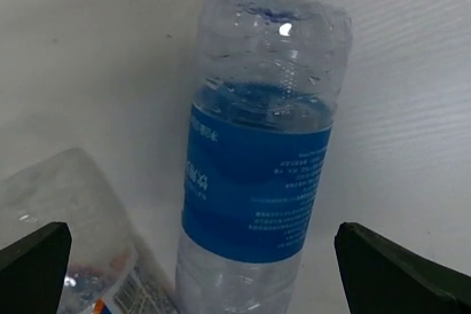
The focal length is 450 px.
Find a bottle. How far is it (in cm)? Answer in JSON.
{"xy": [272, 52], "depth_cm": 16.8}
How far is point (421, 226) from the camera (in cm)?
24.5
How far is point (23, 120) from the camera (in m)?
0.256
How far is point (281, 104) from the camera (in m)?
0.170
